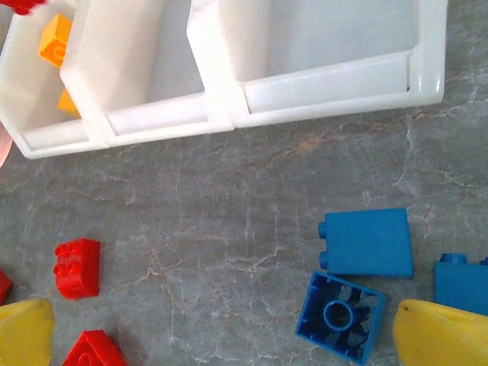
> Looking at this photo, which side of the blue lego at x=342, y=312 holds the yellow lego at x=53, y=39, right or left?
left
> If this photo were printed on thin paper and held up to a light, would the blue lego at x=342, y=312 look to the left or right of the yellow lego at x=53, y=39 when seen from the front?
right
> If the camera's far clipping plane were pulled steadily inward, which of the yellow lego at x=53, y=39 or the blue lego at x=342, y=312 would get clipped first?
the yellow lego
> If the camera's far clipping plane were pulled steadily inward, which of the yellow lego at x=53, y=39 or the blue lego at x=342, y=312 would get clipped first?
the yellow lego
